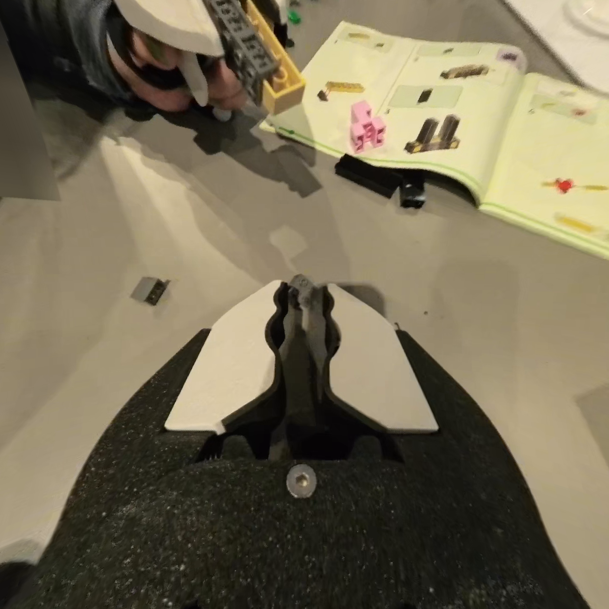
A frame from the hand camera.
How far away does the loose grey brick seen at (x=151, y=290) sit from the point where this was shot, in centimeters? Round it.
Maybe 16 cm.

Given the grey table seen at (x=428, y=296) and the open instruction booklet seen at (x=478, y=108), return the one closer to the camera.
That would be the grey table.

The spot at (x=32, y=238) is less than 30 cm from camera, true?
yes

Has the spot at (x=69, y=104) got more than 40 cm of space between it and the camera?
no

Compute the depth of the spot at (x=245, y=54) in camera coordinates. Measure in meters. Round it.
It's roughly 0.10 m from the lens.

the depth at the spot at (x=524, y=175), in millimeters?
The depth is 200 mm.

